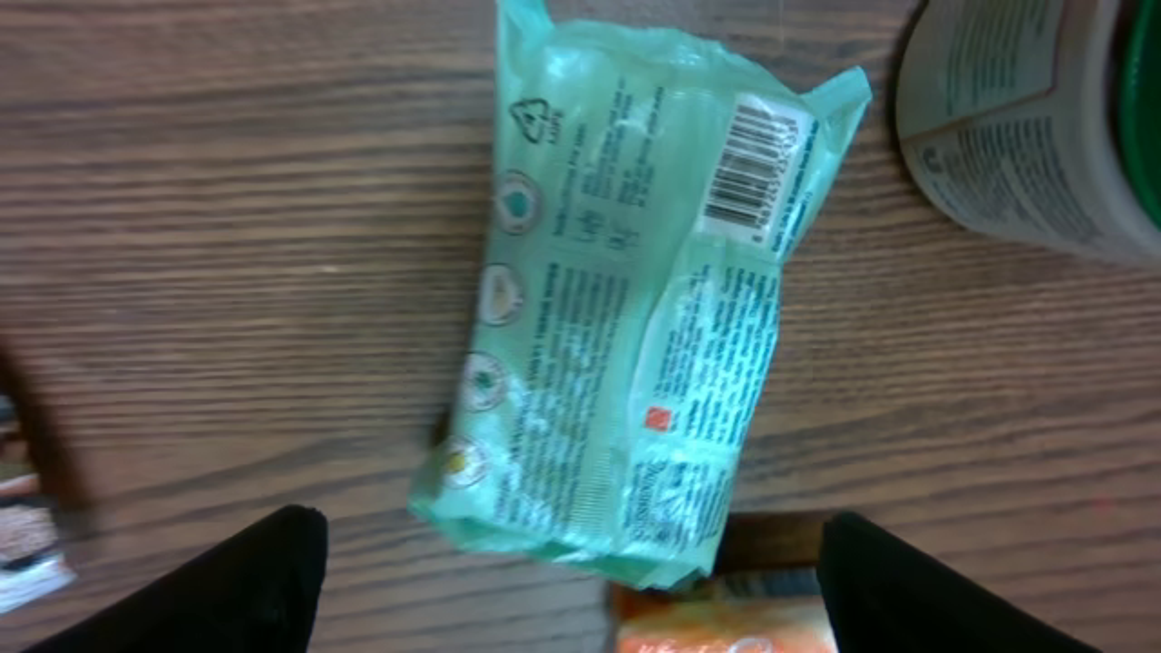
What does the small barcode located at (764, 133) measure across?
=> roughly 0.6 in
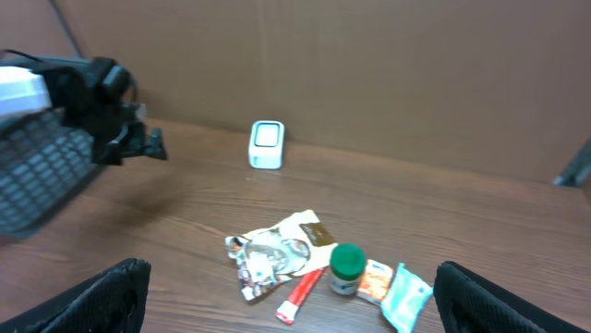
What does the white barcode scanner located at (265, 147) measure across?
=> roughly 3.7 in
